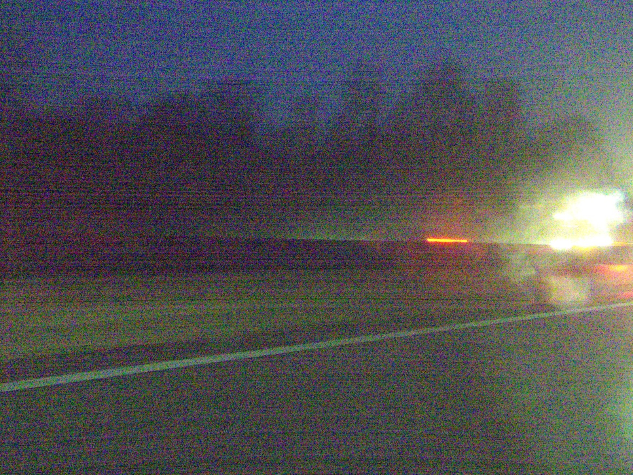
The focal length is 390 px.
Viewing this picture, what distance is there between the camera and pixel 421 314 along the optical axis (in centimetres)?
795

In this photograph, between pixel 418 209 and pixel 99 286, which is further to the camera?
pixel 418 209

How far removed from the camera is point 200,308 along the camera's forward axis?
20.1 feet

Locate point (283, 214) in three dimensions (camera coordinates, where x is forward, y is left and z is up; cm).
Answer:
(3755, 314, 210)

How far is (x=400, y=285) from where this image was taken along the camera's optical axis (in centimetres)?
803

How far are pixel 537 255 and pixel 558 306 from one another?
514 centimetres

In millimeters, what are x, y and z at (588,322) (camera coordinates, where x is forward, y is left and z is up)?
(7377, -5292, -1596)

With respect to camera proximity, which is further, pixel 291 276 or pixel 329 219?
pixel 329 219

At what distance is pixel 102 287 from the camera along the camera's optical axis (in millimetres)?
5513

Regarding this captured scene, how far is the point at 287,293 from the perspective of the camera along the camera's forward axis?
6.82 metres

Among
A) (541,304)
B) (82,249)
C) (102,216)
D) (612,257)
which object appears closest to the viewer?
(82,249)

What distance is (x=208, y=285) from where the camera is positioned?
618cm

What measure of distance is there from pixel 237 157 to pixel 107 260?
29.7 metres

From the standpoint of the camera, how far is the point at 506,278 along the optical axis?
9.72 metres

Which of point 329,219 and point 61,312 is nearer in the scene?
point 61,312

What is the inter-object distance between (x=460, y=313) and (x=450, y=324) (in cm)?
114

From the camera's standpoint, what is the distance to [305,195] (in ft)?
130

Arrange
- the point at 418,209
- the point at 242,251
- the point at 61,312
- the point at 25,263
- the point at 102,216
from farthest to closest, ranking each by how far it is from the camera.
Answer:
the point at 418,209 > the point at 102,216 > the point at 242,251 > the point at 25,263 > the point at 61,312

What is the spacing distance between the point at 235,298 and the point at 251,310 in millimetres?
323

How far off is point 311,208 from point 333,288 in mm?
33078

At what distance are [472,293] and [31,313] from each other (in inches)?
328

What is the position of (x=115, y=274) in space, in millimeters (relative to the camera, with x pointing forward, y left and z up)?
(5609, 2840, -502)

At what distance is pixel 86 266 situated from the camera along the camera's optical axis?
5.96 meters
